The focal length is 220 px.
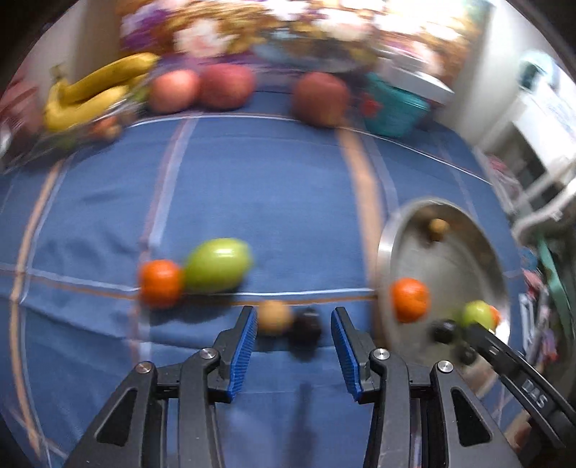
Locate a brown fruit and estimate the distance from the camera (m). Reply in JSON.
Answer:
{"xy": [273, 317], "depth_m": 0.148}

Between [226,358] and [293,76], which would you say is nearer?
[226,358]

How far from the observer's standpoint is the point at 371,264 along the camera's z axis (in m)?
0.197

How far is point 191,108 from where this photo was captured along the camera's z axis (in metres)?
0.237

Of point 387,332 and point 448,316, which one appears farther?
point 448,316

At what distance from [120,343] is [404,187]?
34.0cm

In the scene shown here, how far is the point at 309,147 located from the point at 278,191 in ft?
0.255

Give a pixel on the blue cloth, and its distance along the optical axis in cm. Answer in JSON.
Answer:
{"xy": [270, 187], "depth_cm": 20.4}

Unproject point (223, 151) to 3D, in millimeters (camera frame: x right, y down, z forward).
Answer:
(-74, -110, 213)

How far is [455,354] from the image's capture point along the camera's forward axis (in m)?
0.180

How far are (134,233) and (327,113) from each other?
0.255 meters

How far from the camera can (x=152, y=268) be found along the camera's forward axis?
0.134 metres

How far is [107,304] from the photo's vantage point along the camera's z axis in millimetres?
137

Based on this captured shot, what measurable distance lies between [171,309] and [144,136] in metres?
0.220

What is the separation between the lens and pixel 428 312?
0.194 metres

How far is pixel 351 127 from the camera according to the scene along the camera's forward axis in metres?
0.275

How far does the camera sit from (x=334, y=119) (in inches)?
9.58

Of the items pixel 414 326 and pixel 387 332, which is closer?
pixel 387 332

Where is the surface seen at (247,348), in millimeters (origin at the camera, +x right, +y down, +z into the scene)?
(-21, 46, 99)
